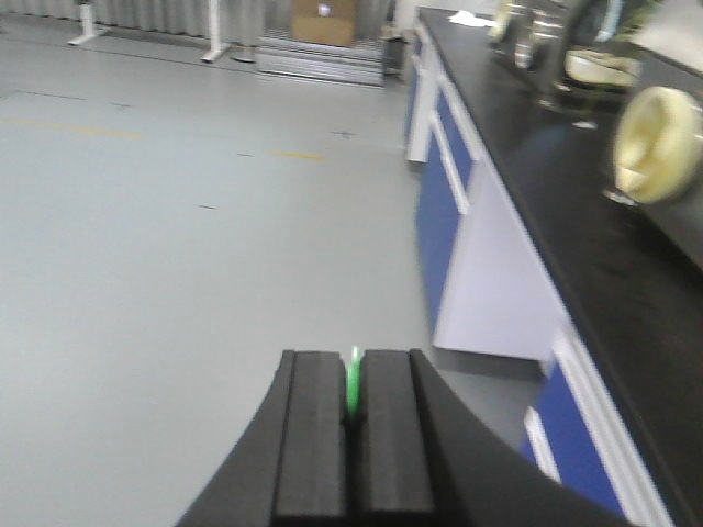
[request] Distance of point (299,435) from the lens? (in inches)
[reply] Roughly 3.5 inches from the viewpoint.
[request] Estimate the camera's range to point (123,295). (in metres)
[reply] The camera is 1.712 metres from point (123,295).
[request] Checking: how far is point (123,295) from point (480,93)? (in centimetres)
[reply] Estimated: 122.6 centimetres.
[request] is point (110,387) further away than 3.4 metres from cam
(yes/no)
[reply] No
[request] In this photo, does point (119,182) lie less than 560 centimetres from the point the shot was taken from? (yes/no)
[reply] Yes
